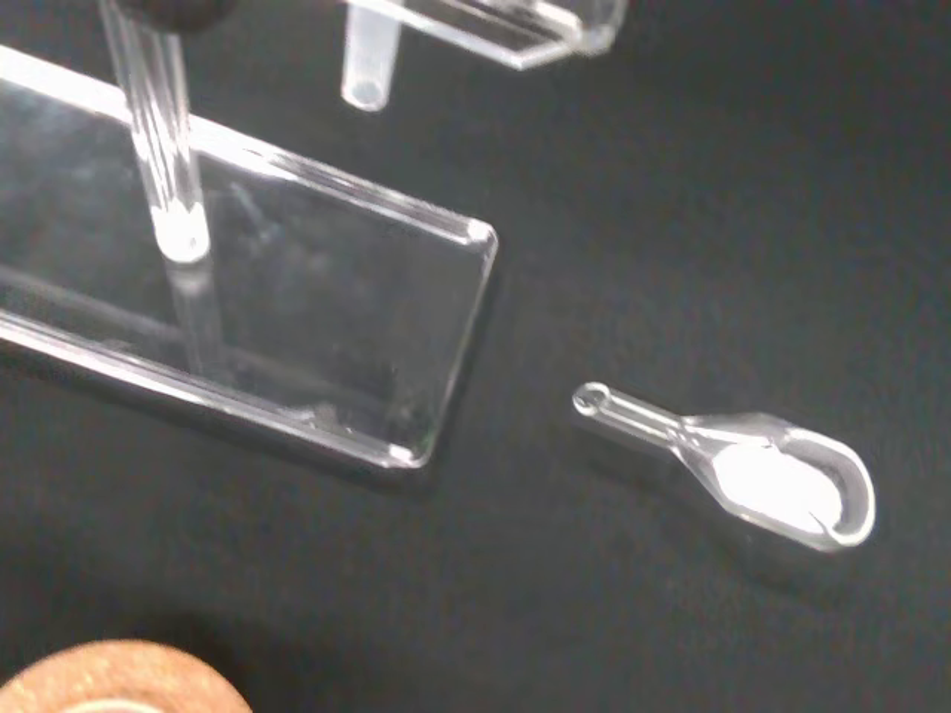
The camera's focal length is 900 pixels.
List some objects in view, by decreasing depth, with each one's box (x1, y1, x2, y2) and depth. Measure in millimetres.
- clear glass scoop: [574, 383, 875, 551], 310 mm
- clear plastic tray: [0, 48, 496, 468], 308 mm

